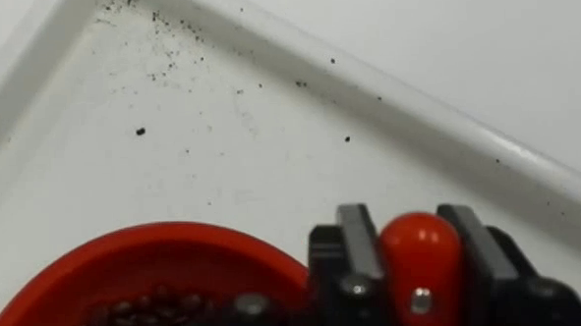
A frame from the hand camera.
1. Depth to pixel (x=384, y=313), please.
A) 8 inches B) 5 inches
B
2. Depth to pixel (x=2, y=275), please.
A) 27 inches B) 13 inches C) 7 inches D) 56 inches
B
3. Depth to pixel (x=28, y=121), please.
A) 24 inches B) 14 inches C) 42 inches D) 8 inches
B
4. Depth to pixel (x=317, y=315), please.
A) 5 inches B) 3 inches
A
